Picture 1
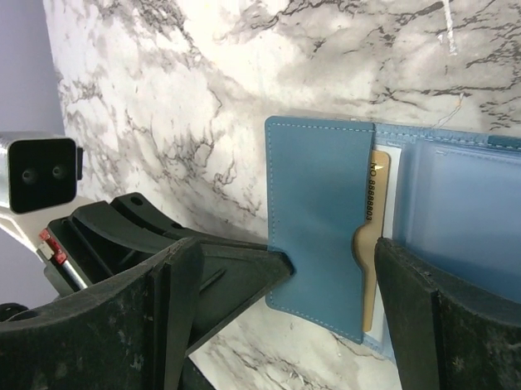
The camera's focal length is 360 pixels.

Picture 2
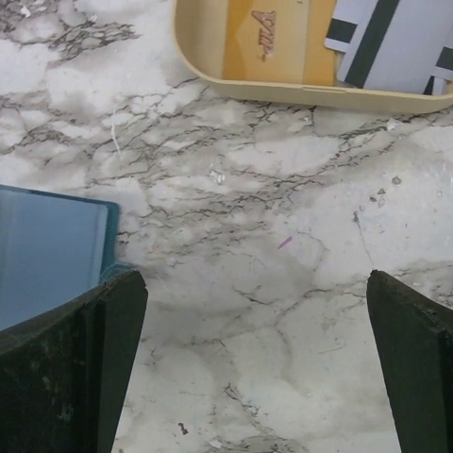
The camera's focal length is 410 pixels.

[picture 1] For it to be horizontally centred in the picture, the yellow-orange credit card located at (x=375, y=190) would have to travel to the left.
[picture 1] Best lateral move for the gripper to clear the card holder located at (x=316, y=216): left.
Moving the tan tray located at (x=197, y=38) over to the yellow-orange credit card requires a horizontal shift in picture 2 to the right.
